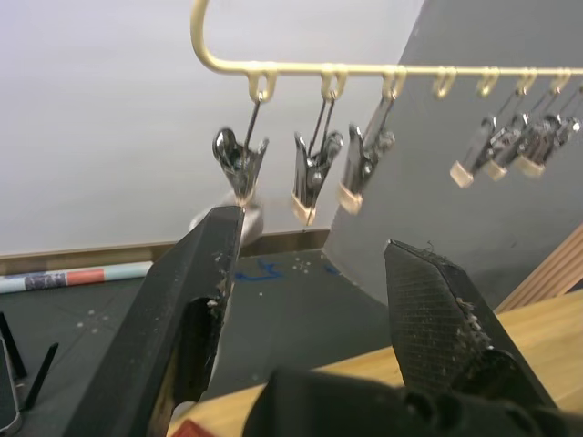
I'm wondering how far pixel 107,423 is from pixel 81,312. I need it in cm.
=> 96.2
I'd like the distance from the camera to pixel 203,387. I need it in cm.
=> 6.9
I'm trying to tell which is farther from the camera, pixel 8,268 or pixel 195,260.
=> pixel 8,268
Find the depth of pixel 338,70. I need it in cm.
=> 18.7
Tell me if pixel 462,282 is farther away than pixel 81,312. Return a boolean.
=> False
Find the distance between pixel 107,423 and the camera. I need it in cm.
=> 4.9
